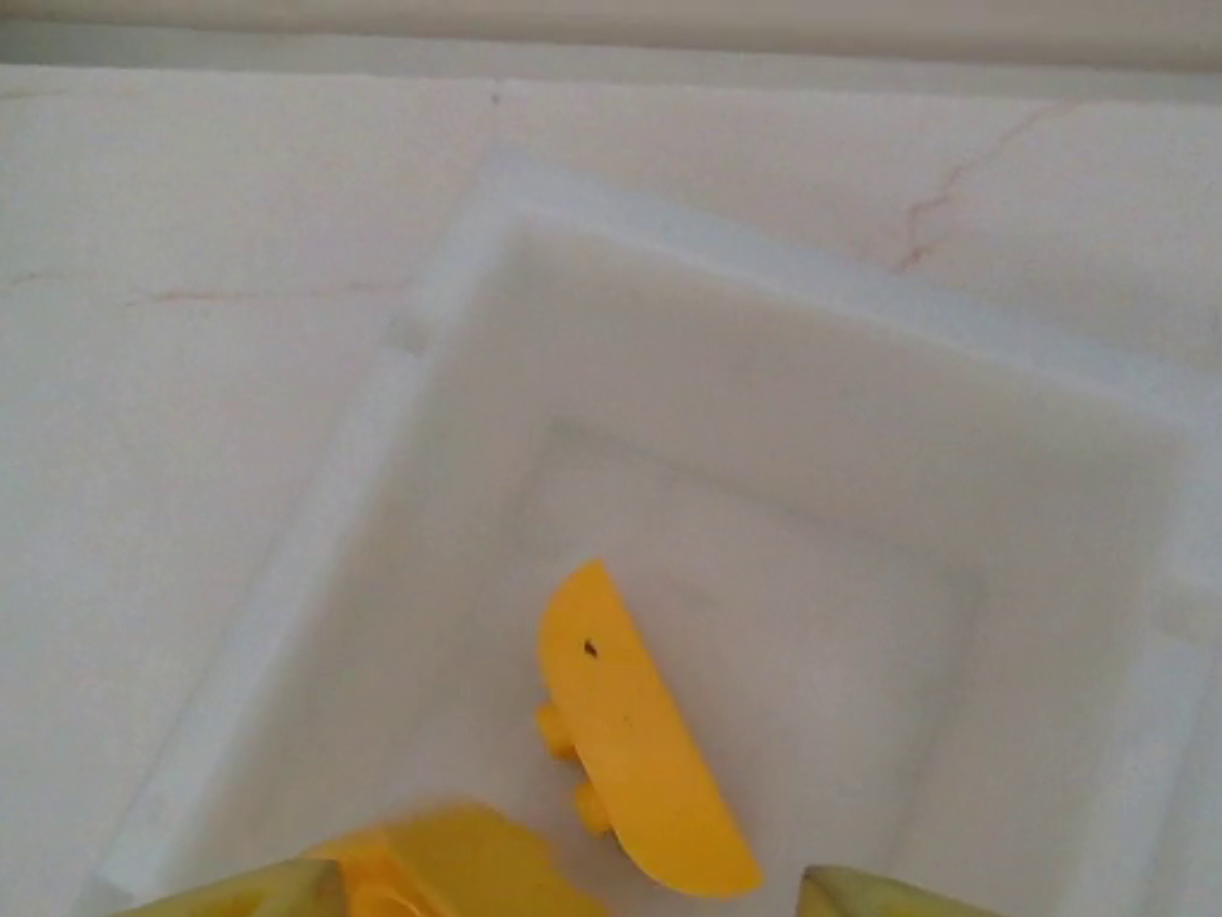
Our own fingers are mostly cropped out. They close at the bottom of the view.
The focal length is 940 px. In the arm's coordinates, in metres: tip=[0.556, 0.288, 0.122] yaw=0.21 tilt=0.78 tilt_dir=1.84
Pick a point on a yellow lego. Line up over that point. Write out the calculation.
Yellow lego: pixel (609, 717)
Going straight down, the gripper lands at: (602, 890)
Error right in the image: about 0.002 m
Error up in the image: about 0.028 m
Image right, in the arm's axes = (cos(yaw), sin(yaw)) = (cos(0.21), sin(0.21)) = (0.978, 0.208)
Image up, in the arm's axes = (-sin(yaw), cos(yaw)) = (-0.208, 0.978)
Move = error right * image right + error up * image up = 0.002 * (0.978, 0.208) + 0.028 * (-0.208, 0.978) = (-0.004, 0.028) m
New position = tip + move = (0.556, 0.288) + (-0.004, 0.028) = (0.552, 0.316) m
Distance to move = sqrt((-0.004)^2 + 0.028^2) = 0.028 m
Lined up before moving (within 0.02 m)? 0.028 >= 0.02, so no
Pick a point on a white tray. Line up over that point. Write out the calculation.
White tray: pixel (977, 622)
Going straight down, the gripper lands at: (602, 890)
Error right in the image: about 0.079 m
Error up in the image: about 0.053 m
Image right, in the arm's axes = (cos(yaw), sin(yaw)) = (cos(0.21), sin(0.21)) = (0.978, 0.208)
Image up, in the arm's axes = (-sin(yaw), cos(yaw)) = (-0.208, 0.978)
Move = error right * image right + error up * image up = 0.079 * (0.978, 0.208) + 0.053 * (-0.208, 0.978) = (0.066, 0.068) m
New position = tip + move = (0.556, 0.288) + (0.066, 0.068) = (0.622, 0.356) m
Distance to move = sqrt(0.066^2 + 0.068^2) = 0.095 m
Lined up before moving (within 0.02 m)? 0.095 >= 0.02, so no
